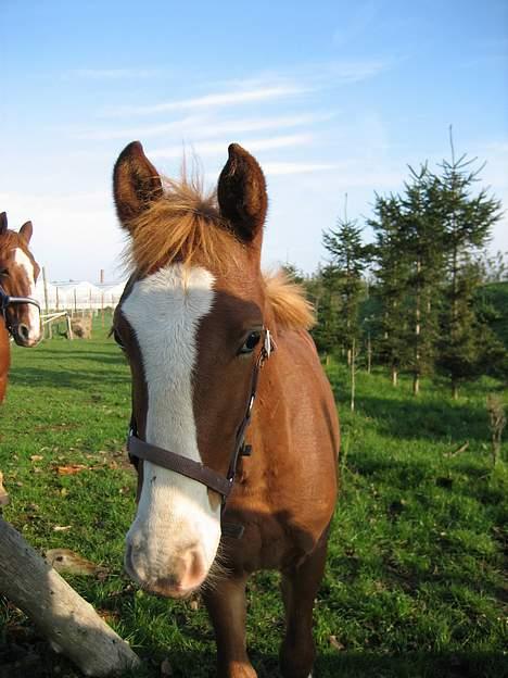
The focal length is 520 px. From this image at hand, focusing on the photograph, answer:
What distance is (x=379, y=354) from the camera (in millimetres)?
11570

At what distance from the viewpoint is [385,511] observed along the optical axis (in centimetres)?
511

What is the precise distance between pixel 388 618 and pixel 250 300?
9.18 ft

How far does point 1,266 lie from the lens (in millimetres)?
6016

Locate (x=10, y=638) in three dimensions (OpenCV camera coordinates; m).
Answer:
(-1.43, 1.75, 3.05)

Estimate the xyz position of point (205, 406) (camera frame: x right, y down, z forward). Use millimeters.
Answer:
(-151, 212, 1625)

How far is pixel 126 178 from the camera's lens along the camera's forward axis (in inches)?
83.2

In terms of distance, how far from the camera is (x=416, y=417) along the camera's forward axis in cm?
866

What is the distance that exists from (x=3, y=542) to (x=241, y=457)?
1.37m

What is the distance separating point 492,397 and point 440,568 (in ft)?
9.79

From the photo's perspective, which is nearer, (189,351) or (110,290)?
(189,351)

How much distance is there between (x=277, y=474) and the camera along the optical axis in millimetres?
2367

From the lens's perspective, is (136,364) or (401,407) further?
(401,407)

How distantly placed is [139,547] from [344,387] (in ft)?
32.0

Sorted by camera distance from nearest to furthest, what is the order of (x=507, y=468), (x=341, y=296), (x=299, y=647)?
1. (x=299, y=647)
2. (x=507, y=468)
3. (x=341, y=296)

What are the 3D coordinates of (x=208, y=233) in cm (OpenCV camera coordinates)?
(-16, -37, 183)

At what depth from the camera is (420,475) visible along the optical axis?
577 cm

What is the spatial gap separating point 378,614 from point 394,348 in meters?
8.28

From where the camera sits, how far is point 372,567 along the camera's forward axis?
4082 millimetres

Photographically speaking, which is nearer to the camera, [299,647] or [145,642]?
[299,647]

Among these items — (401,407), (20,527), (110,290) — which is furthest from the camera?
(110,290)

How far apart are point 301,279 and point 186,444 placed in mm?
14701

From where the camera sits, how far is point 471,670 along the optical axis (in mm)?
3010
